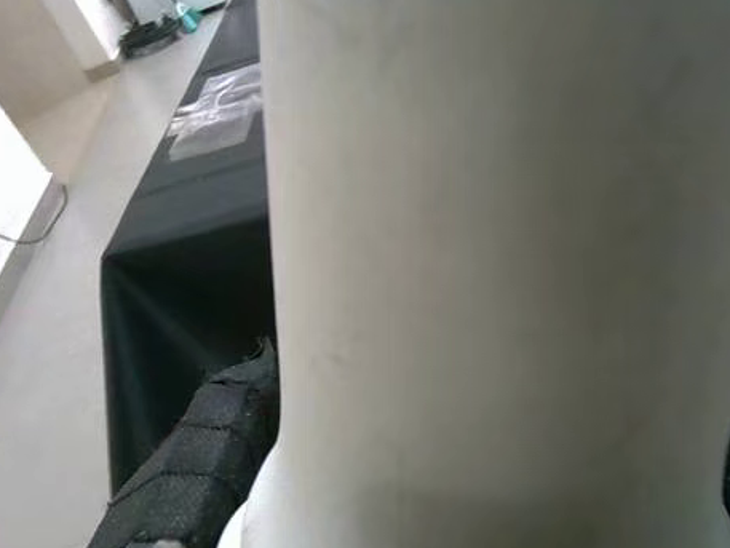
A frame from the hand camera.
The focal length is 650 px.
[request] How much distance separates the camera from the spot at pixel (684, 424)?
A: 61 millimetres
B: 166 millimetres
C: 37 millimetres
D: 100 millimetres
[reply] A
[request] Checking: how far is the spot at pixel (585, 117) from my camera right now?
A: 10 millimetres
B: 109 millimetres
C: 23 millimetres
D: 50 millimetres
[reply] D
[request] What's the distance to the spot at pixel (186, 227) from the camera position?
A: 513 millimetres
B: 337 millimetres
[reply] B
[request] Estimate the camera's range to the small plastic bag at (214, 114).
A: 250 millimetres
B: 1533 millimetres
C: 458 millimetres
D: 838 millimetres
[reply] C
